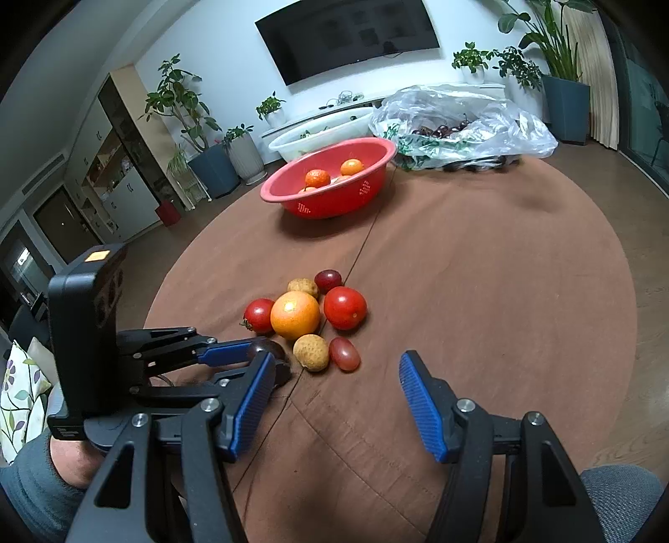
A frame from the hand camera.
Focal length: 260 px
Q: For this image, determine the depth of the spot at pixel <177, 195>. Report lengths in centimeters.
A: The camera is 259.5 centimeters from the spot at pixel <177, 195>.
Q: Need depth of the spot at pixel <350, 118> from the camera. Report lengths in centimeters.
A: Somewhere near 49.1 centimeters.
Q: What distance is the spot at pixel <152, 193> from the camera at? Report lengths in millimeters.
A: It's roughly 2600 millimeters from the lens.
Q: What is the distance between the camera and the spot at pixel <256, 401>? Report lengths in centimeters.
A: About 8.9 centimeters.
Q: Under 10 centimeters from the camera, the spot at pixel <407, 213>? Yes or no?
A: no
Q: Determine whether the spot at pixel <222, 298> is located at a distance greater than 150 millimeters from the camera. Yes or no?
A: yes
